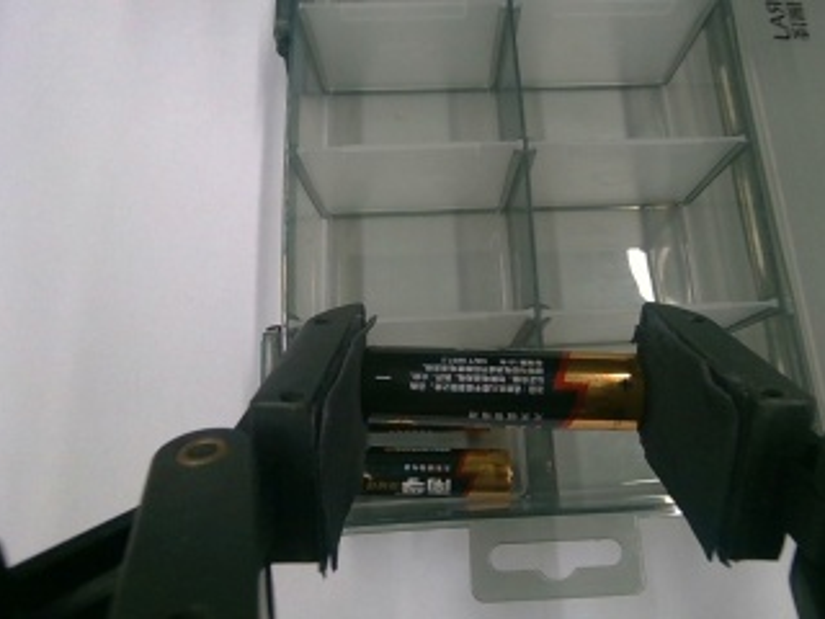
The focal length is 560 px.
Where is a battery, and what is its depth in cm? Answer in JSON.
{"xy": [501, 385], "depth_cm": 8.4}
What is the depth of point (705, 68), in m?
0.209
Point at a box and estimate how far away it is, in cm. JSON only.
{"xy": [527, 233], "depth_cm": 15.6}
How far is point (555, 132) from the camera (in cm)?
20.3
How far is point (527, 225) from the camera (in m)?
0.155
